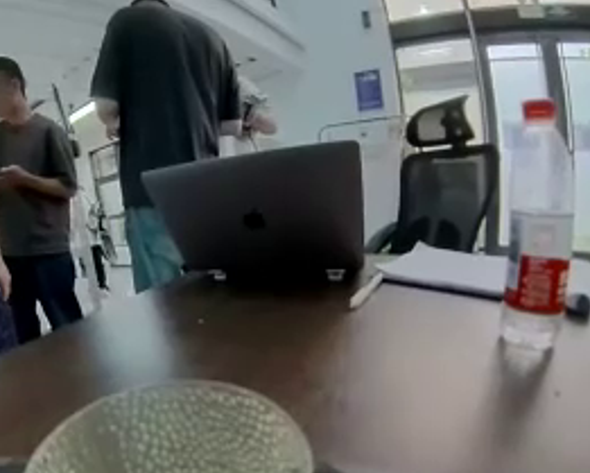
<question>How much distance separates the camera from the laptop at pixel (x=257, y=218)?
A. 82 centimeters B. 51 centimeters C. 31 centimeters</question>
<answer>B</answer>
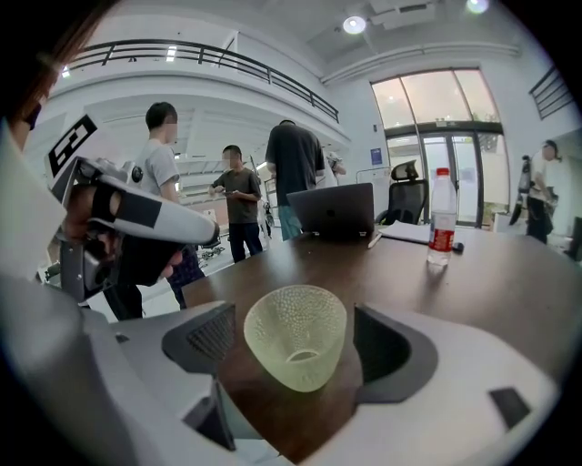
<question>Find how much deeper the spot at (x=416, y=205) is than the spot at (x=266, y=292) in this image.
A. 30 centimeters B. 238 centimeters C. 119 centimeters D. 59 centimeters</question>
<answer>D</answer>
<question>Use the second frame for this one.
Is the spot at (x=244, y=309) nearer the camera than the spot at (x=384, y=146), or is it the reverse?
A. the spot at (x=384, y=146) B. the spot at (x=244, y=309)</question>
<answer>B</answer>
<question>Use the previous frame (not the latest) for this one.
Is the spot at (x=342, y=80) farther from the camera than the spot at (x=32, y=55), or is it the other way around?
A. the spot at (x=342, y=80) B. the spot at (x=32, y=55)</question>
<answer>A</answer>
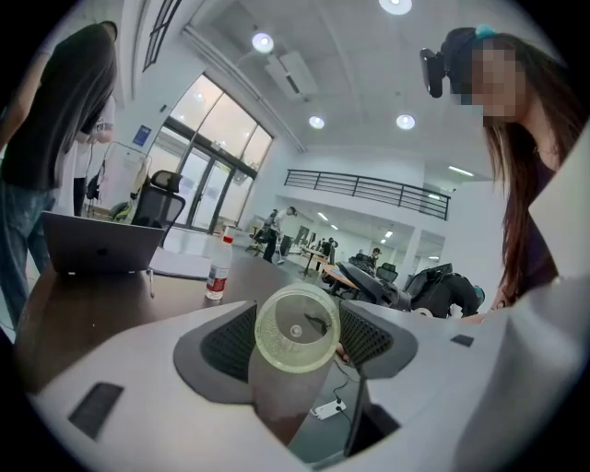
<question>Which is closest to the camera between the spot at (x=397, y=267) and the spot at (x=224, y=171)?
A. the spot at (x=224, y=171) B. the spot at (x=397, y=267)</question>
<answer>A</answer>
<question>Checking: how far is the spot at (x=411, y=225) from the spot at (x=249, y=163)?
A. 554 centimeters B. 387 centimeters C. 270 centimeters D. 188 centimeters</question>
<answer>A</answer>
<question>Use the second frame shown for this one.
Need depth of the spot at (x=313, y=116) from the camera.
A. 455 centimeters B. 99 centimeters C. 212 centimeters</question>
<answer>C</answer>
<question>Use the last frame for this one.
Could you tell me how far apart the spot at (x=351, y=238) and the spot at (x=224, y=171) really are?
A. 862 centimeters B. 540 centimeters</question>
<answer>B</answer>
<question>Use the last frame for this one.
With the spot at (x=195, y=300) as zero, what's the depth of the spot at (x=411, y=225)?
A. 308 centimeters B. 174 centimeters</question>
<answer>A</answer>
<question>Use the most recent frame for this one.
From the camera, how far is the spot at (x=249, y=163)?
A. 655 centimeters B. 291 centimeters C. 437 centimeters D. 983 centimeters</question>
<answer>C</answer>
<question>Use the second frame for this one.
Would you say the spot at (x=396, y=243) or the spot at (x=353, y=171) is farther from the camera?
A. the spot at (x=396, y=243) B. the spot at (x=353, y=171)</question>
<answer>B</answer>
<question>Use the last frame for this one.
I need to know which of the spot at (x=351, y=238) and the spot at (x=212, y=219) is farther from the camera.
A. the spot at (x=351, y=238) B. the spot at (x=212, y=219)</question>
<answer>A</answer>
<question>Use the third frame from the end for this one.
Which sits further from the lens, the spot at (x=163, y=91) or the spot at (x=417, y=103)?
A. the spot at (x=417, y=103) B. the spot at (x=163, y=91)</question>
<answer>A</answer>
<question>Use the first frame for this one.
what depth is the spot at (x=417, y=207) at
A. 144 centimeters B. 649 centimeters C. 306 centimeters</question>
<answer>A</answer>
